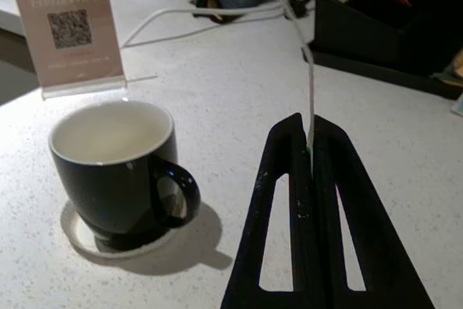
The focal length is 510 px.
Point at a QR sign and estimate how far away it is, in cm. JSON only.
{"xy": [69, 23], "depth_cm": 58.0}
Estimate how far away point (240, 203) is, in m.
0.46
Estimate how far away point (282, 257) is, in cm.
39.6
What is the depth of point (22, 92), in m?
1.02
